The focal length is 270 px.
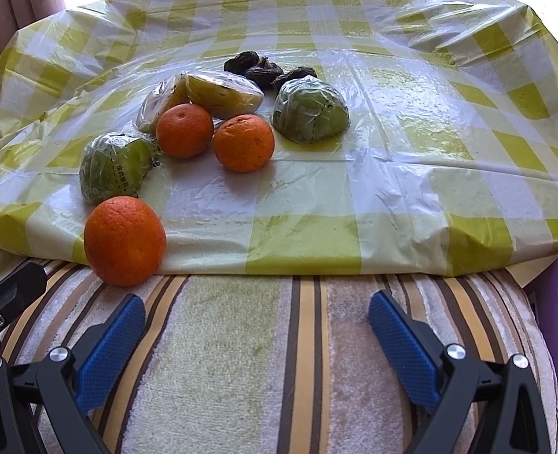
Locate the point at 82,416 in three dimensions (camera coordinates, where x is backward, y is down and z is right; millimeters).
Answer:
(-39, 46, -45)

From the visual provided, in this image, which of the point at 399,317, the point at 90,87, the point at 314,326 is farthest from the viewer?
the point at 90,87

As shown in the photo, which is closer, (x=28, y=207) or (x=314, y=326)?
(x=314, y=326)

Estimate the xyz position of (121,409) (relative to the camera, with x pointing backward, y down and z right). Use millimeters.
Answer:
(-76, 73, -60)

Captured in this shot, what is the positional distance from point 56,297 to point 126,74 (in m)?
0.385

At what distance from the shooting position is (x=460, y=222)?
14.0 centimetres

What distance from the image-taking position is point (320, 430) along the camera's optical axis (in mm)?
77

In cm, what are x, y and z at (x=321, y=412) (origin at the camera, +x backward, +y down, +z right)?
(-8.2, 6.8, 1.7)

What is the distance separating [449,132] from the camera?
0.642ft

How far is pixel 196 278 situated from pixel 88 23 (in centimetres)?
59.8

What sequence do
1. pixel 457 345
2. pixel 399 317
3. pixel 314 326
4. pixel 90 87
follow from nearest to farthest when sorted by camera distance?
1. pixel 457 345
2. pixel 399 317
3. pixel 314 326
4. pixel 90 87

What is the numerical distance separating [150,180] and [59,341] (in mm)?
125

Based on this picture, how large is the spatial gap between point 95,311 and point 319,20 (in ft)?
1.773

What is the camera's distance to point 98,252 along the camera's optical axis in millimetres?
109

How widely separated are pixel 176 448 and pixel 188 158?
0.590 feet

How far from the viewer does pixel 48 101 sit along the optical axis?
0.303 m

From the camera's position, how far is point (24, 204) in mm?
152

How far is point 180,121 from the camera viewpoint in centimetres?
16.5

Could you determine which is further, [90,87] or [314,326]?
[90,87]

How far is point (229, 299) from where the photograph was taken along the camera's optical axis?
0.121 meters

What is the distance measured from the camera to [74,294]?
0.386 ft

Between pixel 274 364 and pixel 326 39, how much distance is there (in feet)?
1.455

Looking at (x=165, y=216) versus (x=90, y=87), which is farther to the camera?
(x=90, y=87)
